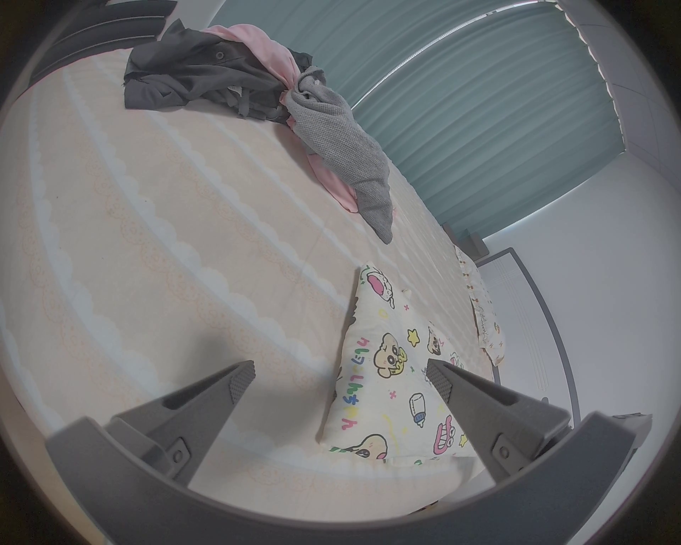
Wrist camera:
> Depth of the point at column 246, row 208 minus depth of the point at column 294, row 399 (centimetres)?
4.7 cm
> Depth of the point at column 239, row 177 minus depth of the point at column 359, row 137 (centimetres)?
-5.6 cm
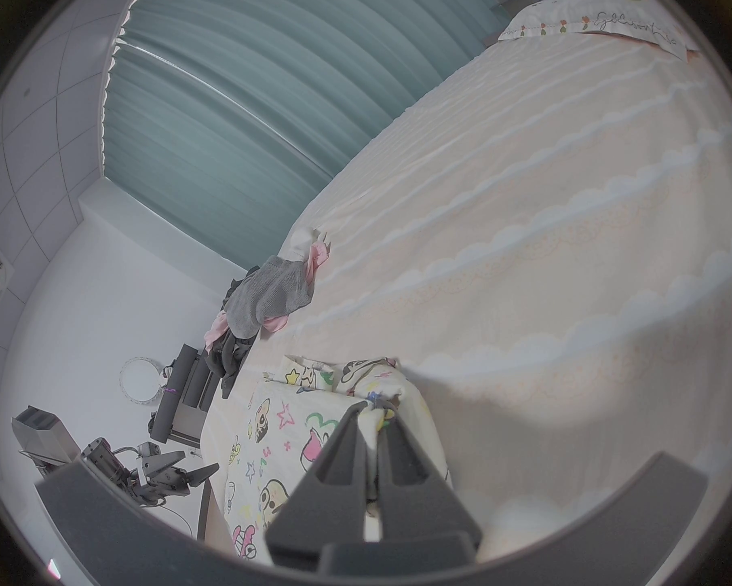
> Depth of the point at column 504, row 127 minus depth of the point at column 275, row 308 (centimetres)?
-21.0 cm
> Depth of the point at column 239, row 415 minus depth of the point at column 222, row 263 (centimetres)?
-179.5 cm
